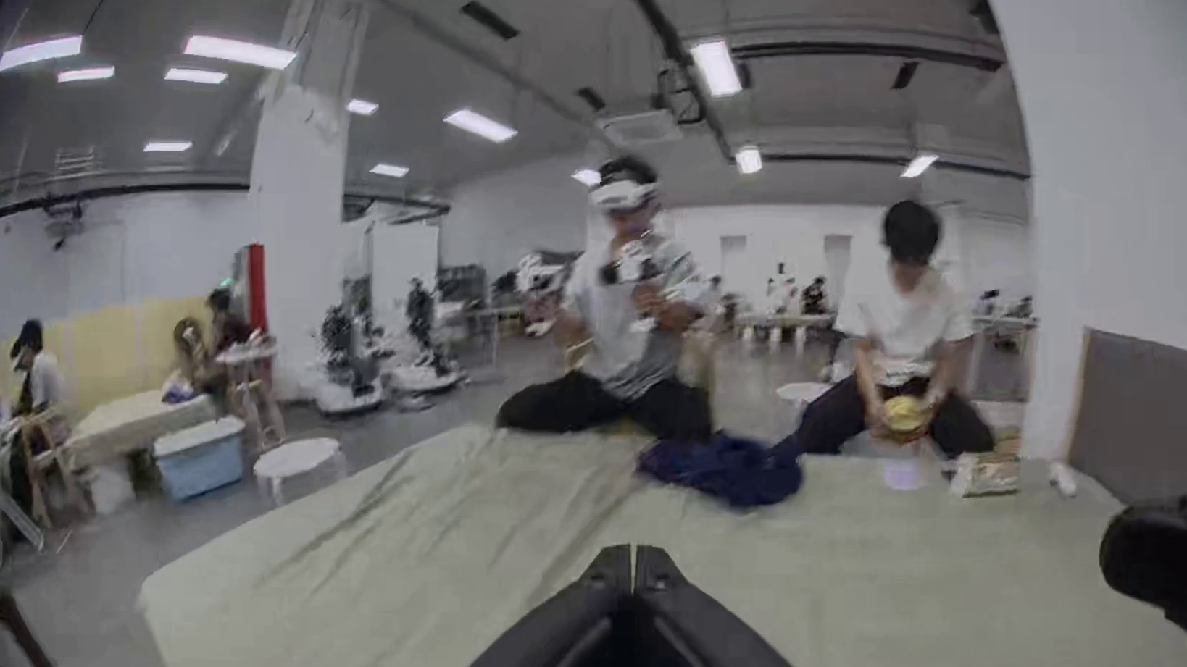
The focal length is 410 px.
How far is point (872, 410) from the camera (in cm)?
118.9
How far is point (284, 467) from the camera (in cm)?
97.1
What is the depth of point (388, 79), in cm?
525.0
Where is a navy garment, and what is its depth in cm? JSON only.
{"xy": [743, 473], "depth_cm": 78.7}
